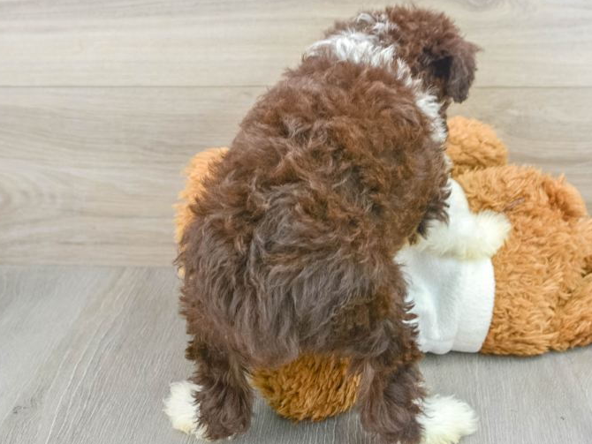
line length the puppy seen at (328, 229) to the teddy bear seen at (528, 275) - 9.0 inches
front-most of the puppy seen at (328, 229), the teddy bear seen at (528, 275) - the puppy
